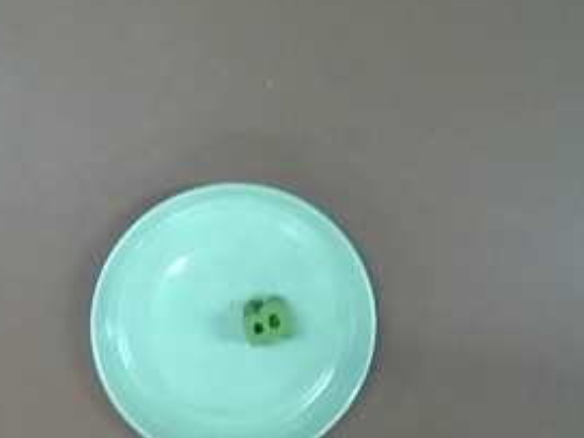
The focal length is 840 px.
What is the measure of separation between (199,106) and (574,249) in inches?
11.36

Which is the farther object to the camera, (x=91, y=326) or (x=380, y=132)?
(x=380, y=132)

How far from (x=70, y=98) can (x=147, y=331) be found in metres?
0.177

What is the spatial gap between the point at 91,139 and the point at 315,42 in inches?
6.79

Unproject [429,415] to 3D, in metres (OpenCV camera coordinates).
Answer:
(0.101, 0.146, 0.629)

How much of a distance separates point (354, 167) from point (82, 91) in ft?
0.662

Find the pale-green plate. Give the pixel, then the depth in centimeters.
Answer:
(186,380), 60.3 centimeters

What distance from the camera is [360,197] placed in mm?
626

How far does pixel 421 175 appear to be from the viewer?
2.072 feet

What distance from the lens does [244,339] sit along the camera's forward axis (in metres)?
0.609

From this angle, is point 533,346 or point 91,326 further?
point 533,346

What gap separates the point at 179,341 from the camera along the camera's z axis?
60.3 cm

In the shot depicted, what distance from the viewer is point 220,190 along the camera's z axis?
23.17 inches

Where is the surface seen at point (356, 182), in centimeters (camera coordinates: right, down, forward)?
(4.4, -2.4, 62.6)

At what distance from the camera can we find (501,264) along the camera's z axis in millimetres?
638

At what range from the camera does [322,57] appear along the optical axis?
62.4 cm

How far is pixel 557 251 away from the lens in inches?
25.32
